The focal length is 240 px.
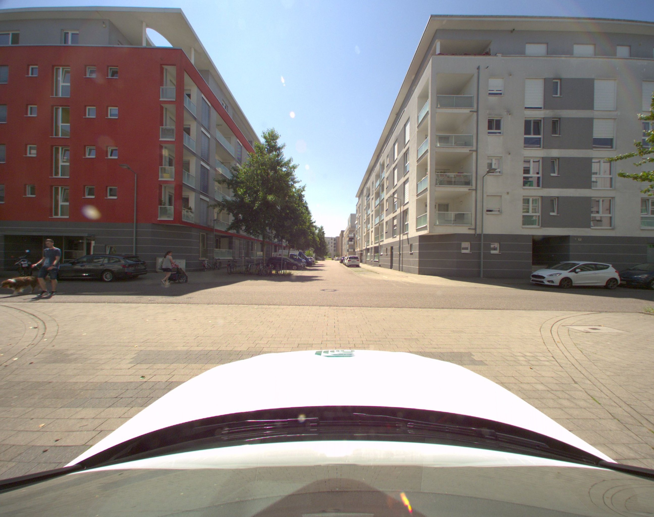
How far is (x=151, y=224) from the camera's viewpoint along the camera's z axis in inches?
691

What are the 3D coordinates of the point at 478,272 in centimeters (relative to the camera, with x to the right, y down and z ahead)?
(1057, 111, 1759)

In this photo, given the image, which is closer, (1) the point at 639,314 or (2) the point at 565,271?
(1) the point at 639,314

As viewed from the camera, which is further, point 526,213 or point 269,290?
point 526,213

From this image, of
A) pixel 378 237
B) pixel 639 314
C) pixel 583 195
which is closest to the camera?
pixel 639 314

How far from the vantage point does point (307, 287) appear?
36.7ft

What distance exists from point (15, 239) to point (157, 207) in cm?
1108

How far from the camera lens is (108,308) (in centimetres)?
656

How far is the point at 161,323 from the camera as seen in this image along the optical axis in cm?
534

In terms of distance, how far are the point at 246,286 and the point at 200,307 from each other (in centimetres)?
510

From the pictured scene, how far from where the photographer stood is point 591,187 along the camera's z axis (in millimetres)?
17615

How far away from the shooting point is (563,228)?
57.8 feet

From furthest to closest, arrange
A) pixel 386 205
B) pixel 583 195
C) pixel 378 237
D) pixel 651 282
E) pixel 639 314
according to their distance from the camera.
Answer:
pixel 378 237 → pixel 386 205 → pixel 583 195 → pixel 651 282 → pixel 639 314

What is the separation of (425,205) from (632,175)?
12853 millimetres

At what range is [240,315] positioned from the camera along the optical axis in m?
6.03

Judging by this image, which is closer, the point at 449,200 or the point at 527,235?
the point at 527,235

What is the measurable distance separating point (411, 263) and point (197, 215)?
60.7 ft

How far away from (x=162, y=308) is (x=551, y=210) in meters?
23.7

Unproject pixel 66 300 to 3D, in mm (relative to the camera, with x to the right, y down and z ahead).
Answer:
(-8283, 1343, 7646)

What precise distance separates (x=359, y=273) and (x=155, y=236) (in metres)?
16.0

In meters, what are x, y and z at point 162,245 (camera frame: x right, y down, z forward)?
(-12.47, -0.83, 18.06)

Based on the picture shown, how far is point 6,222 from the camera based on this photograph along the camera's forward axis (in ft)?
57.3

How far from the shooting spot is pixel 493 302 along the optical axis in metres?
8.31
